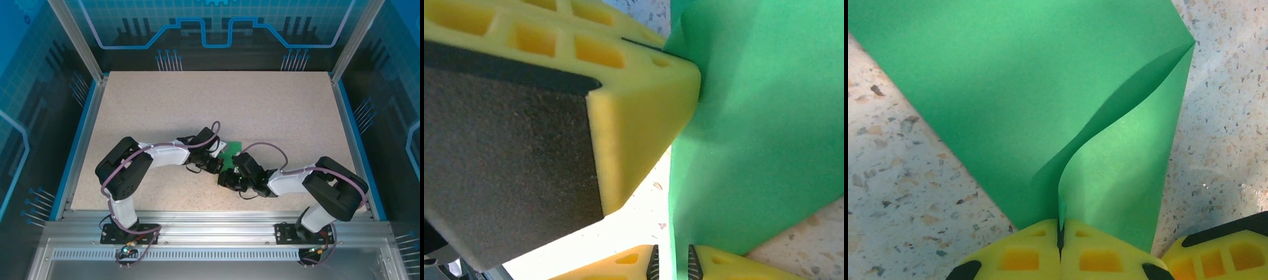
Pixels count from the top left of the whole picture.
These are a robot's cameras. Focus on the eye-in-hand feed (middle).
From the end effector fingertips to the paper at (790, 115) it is 56 millimeters.
